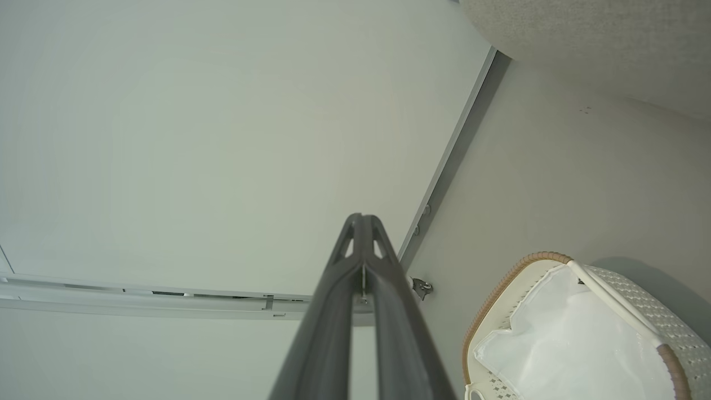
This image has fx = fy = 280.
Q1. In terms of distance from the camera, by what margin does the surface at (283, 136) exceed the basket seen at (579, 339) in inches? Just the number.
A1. 13.0

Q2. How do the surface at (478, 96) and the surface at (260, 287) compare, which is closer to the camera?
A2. surface at (478, 96)

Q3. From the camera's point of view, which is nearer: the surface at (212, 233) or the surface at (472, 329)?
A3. surface at (472, 329)

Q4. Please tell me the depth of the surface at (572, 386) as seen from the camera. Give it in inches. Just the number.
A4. 15.0

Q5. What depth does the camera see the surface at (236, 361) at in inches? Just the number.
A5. 28.5

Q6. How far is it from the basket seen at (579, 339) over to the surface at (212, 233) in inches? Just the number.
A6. 34.8

